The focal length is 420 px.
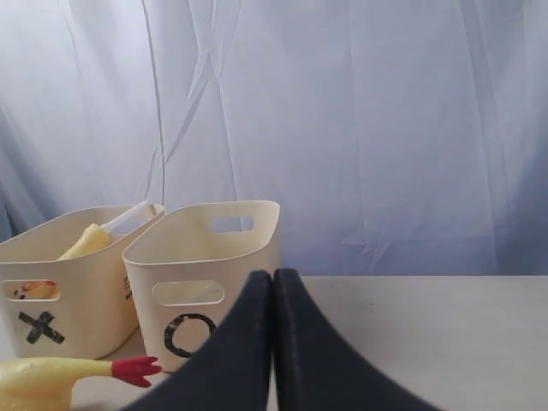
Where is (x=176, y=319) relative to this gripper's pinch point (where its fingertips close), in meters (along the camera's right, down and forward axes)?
(-0.107, 0.115, 0.352)

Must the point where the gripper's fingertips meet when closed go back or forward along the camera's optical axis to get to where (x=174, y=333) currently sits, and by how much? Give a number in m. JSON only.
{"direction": "forward", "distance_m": 0.361}

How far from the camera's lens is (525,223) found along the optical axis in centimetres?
74.3

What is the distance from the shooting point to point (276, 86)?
30.11 inches

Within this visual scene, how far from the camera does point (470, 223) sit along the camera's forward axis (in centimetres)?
76.1

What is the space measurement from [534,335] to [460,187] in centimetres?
29.7

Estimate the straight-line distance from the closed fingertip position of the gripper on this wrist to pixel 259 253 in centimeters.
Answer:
34.7

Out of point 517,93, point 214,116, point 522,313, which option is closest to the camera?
point 522,313

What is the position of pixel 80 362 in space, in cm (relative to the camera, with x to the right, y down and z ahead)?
(-17.8, 16.2, 39.5)

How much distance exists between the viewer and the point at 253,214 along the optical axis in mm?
677

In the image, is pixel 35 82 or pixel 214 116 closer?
pixel 214 116

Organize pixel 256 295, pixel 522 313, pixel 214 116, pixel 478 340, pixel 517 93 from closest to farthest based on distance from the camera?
pixel 256 295 < pixel 478 340 < pixel 522 313 < pixel 517 93 < pixel 214 116

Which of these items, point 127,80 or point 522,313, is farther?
point 127,80

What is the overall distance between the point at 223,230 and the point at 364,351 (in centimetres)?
32.9

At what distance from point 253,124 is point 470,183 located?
1.319ft

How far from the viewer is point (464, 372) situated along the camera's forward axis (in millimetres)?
457

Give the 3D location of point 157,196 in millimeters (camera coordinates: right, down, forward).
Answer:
(-243, 18, 891)

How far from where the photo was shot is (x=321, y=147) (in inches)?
30.64

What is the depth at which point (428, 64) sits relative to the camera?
703 mm

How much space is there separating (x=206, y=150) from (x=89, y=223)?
25.0 cm

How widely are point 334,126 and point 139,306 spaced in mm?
455

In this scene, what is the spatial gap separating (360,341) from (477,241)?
365 millimetres

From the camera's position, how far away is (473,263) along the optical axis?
778 millimetres

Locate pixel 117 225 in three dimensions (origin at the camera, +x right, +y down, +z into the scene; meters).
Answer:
(-0.250, 0.061, 0.681)

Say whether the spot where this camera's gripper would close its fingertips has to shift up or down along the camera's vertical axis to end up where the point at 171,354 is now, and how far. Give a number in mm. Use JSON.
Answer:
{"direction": "down", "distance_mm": 160}

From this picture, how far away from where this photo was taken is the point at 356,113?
748 millimetres
